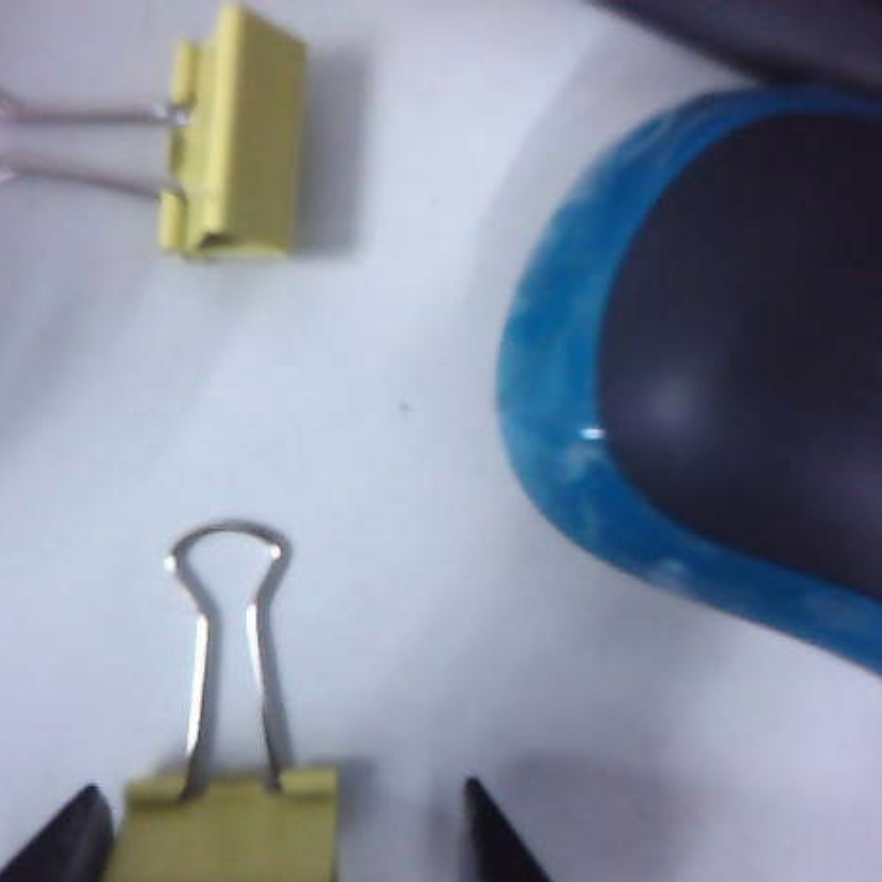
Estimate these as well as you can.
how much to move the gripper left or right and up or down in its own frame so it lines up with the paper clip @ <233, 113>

Left: 8 mm, then up: 63 mm.

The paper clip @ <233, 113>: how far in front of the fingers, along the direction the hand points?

Around 40 mm.

